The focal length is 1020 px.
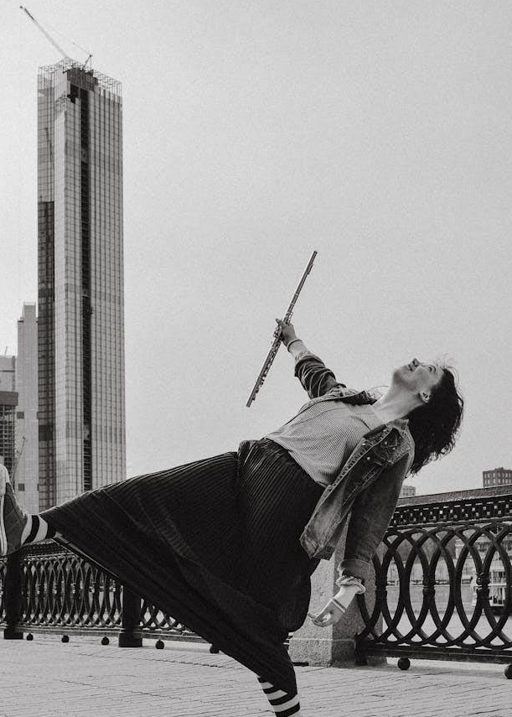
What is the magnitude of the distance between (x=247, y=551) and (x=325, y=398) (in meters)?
0.78

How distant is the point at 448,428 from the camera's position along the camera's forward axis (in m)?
4.50

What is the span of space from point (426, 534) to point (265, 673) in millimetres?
4140

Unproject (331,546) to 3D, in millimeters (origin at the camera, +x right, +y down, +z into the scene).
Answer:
(302, 752, 4085)

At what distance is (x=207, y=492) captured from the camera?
4.09 m

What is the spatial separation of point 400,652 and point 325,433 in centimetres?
431

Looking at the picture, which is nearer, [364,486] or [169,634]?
[364,486]

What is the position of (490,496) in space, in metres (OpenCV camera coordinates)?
(1.72, 1.01, 7.47)

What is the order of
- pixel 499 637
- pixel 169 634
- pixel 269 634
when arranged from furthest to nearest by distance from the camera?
1. pixel 169 634
2. pixel 499 637
3. pixel 269 634

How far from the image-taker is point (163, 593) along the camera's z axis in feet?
13.0

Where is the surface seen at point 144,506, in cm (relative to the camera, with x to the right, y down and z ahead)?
(-43, 58, 398)

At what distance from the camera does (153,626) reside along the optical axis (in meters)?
11.1

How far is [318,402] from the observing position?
14.5 feet

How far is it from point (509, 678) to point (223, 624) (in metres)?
3.80

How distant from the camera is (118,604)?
12.0m

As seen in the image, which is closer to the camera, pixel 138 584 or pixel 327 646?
pixel 138 584

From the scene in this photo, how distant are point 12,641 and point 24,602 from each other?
0.86m

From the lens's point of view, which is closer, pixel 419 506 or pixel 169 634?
pixel 419 506

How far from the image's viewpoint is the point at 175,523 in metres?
3.99

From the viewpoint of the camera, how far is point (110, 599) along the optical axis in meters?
12.3

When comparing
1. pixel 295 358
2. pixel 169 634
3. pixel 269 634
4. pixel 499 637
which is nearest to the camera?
pixel 269 634

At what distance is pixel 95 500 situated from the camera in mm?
4039

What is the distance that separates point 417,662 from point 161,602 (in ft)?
16.6
